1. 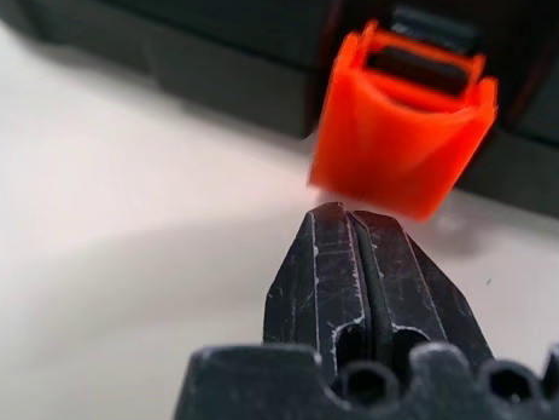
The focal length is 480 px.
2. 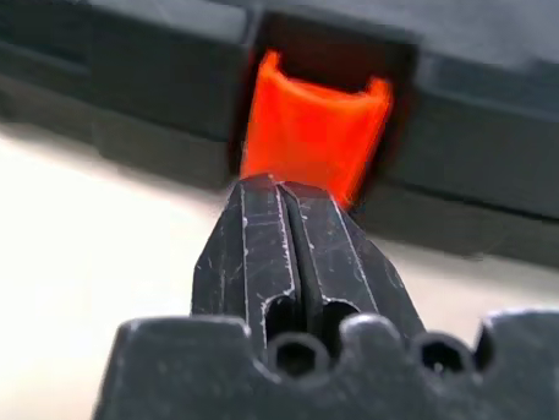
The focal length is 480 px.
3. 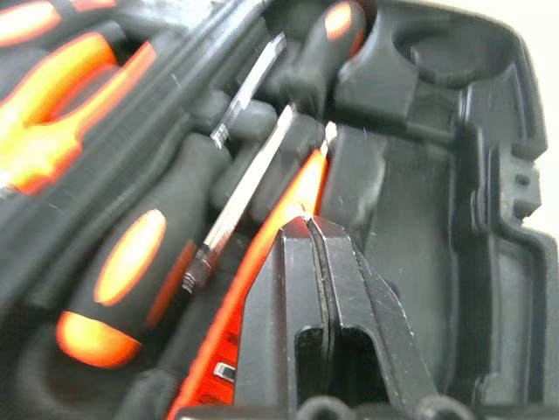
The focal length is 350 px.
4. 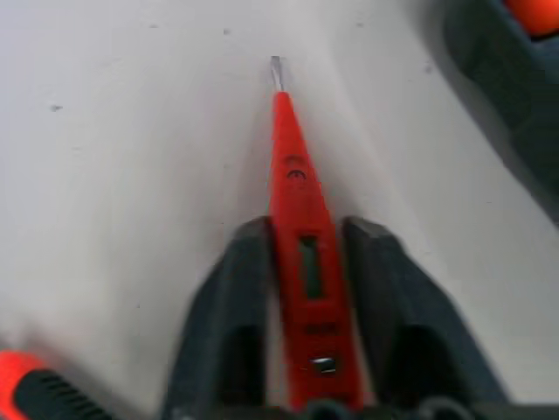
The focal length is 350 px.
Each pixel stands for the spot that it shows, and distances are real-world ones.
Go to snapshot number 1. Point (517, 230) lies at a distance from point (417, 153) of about 4 centimetres.
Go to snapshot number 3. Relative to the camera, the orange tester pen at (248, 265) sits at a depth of 10 centimetres.
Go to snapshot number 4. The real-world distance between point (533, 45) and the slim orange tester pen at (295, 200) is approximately 7 centimetres.
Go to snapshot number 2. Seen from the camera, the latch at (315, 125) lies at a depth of 10 centimetres.
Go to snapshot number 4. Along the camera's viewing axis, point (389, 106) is 11 centimetres out.
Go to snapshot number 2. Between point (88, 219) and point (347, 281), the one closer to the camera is point (347, 281).
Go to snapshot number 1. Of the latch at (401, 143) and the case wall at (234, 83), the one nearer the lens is the latch.
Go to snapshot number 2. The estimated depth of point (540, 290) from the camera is 14 centimetres.
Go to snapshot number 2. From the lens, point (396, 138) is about 11 centimetres away.
